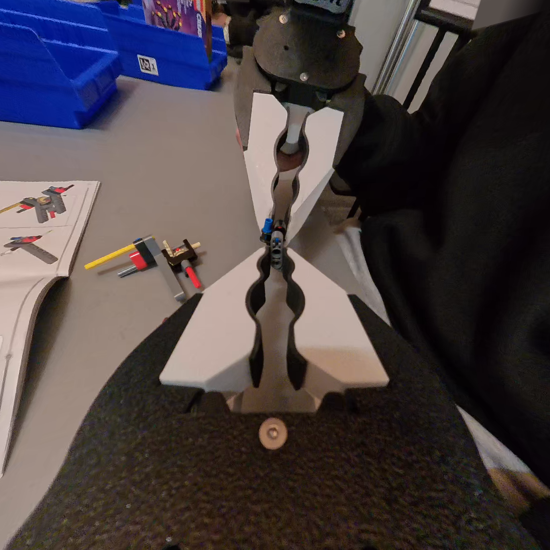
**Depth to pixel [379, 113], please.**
25.4 cm

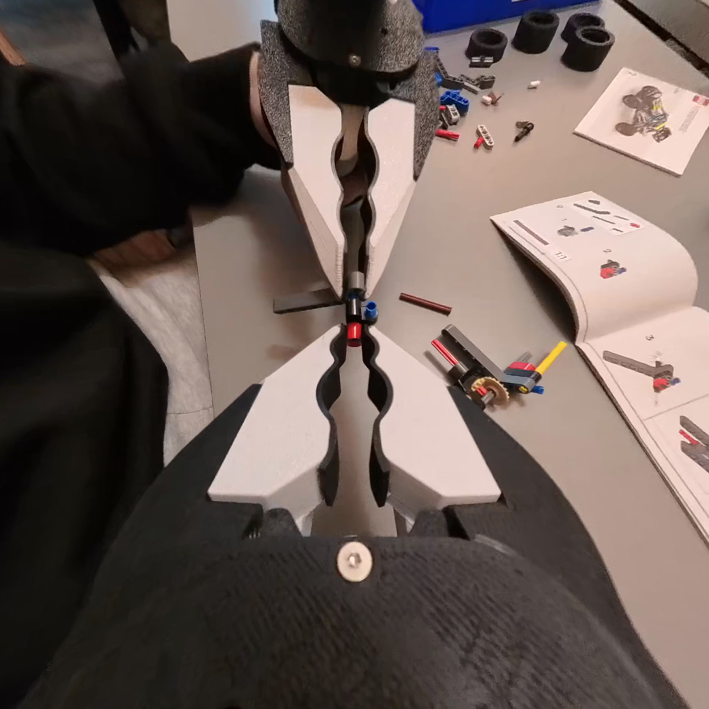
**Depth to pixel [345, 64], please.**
14.3 cm

